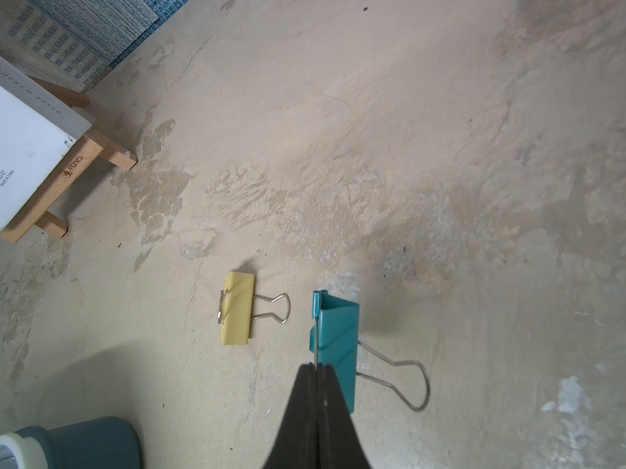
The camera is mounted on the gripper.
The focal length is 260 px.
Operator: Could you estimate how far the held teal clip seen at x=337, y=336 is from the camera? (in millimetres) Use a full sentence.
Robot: The camera sees the held teal clip seen at x=337, y=336 at a depth of 134 millimetres.
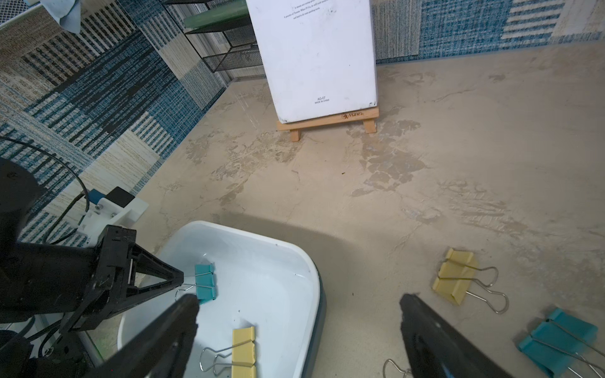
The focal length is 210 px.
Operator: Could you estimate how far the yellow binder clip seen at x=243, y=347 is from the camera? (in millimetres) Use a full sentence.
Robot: The camera sees the yellow binder clip seen at x=243, y=347 at a depth of 247 millimetres.
